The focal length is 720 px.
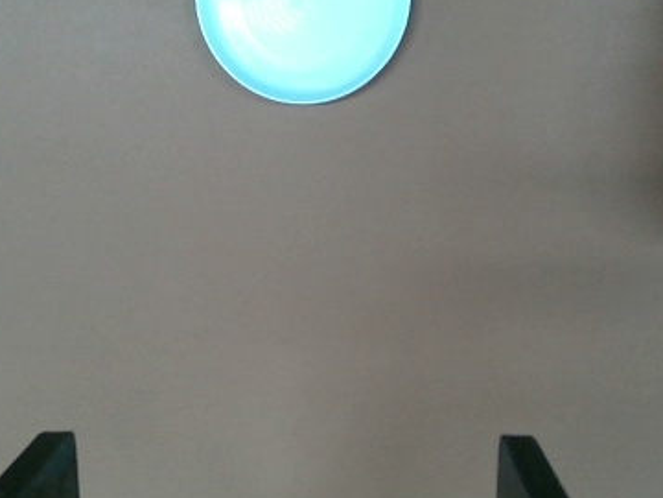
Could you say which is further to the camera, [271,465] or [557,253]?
[271,465]

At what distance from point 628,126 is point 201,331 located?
0.441 meters

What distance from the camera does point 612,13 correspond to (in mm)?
610

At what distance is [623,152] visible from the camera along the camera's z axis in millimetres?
639

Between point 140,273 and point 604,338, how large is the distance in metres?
0.447

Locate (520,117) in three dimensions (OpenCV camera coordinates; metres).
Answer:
(0.170, -0.119, 0.635)

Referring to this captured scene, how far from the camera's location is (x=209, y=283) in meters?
0.687

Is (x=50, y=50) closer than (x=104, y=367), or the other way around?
(x=50, y=50)

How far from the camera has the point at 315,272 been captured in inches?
26.74

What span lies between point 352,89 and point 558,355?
0.319m

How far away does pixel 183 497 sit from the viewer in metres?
0.743

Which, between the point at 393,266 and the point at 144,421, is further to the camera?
the point at 144,421

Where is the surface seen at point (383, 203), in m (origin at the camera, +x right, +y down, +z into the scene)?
(0.049, -0.042, 0.660)

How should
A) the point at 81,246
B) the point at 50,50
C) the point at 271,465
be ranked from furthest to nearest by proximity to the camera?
1. the point at 271,465
2. the point at 81,246
3. the point at 50,50

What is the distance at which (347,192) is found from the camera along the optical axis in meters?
0.660

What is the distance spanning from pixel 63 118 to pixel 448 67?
356 mm

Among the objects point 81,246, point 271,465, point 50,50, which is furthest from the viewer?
point 271,465

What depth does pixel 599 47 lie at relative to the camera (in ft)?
2.025

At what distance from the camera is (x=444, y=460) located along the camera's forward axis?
720 mm

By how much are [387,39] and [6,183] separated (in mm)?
381

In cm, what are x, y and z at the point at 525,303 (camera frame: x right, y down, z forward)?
(18.3, 5.0, 67.7)

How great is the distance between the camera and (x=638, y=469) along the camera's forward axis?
0.713 m

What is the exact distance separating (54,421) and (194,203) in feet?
0.889
